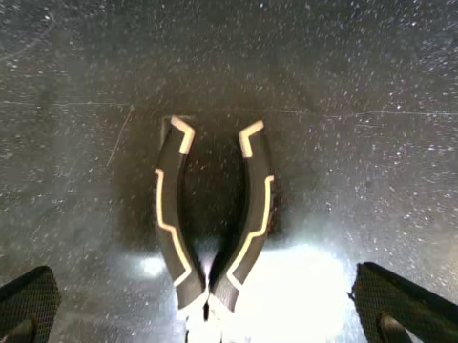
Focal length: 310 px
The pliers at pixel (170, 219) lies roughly 5.2 centimeters from the fingertips.
